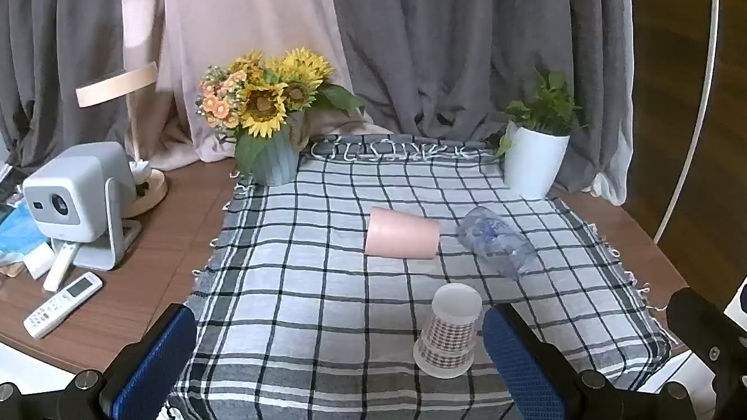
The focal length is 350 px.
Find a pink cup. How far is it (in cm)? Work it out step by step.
Pixel: (395, 233)
Edges: (368, 230), (438, 240)
Size in the image = sqrt((438 - 368)**2 + (240 - 230)**2) = 71 px
Real size ~ 10.5 cm
Depth = focal length * real size / size in the image = 350 * 10.5 / 71 = 51.8 cm
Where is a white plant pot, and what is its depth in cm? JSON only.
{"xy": [534, 158], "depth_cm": 61.9}
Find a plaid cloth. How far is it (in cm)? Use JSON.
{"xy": [310, 327], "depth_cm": 41.6}
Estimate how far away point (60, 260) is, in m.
0.471
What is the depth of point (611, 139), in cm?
60.8
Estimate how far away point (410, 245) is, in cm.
49.4
